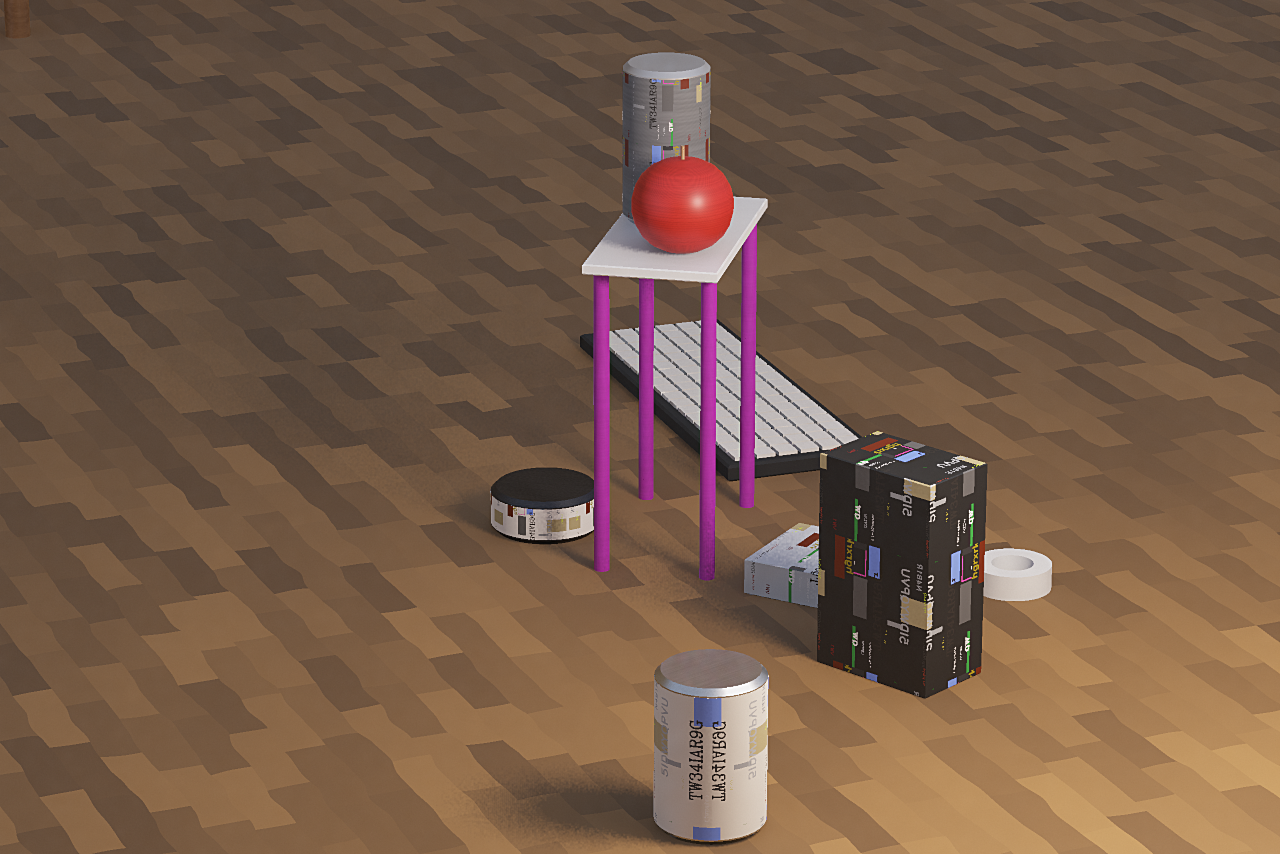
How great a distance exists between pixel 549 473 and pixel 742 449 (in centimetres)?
15.3

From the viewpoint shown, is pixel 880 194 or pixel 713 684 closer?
pixel 713 684

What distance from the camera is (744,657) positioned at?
108.39 inches

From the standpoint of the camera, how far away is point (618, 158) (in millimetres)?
4266

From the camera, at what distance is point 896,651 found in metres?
2.973

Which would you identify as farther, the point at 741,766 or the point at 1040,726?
the point at 1040,726

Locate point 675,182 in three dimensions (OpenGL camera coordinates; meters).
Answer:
(0.026, 0.179, -3.090)

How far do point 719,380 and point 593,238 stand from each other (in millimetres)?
477

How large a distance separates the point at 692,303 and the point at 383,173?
0.519m

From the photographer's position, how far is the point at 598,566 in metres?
3.194

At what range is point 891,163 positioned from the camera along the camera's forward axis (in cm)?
425.0

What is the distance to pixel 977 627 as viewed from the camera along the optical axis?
2.994 metres

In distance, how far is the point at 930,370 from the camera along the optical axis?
3.642m

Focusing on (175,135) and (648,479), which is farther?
(175,135)

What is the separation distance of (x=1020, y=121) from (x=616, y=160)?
44.6 cm

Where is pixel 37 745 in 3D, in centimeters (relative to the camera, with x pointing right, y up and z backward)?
(-41.2, -21.8, -288.9)

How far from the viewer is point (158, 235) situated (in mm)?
4014

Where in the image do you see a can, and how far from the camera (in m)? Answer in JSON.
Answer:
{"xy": [543, 505], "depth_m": 3.236}
